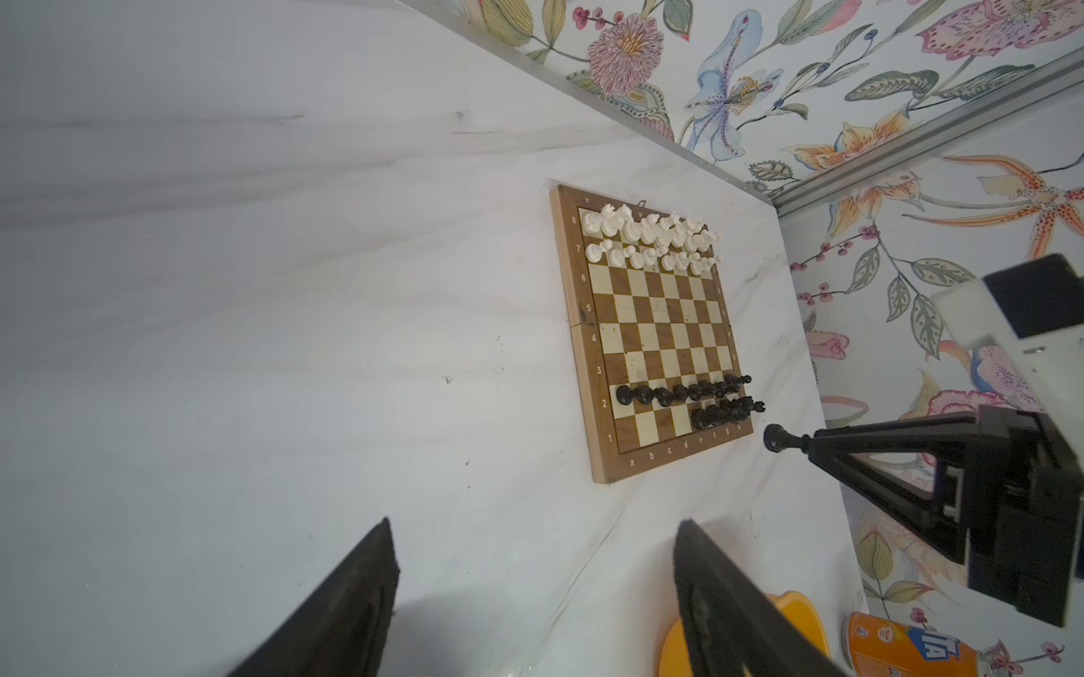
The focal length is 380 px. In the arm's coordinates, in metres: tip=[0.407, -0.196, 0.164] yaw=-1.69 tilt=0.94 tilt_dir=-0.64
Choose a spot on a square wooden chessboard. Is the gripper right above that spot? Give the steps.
Square wooden chessboard: at (649, 322)
Spot straight below the gripper: (377, 500)
Gap right in the image ≈ 0.229 m
Gap up in the image ≈ 0.137 m
Image right, in the arm's axes = (cos(yaw), sin(yaw)) = (cos(-1.69), sin(-1.69)) = (-0.119, -0.993)
Image up, in the arm's axes = (-sin(yaw), cos(yaw)) = (0.993, -0.119)
Move = gap right * image right + gap up * image up = 0.229 * (-0.119, -0.993) + 0.137 * (0.993, -0.119) = (0.109, -0.244) m
New position = tip + move = (0.407, -0.196) + (0.109, -0.244) = (0.516, -0.440) m
Length of the move = sqrt(0.109^2 + (-0.244)^2) = 0.267 m
Lined up (within 0.02 m)? 0.267 >= 0.02, so no
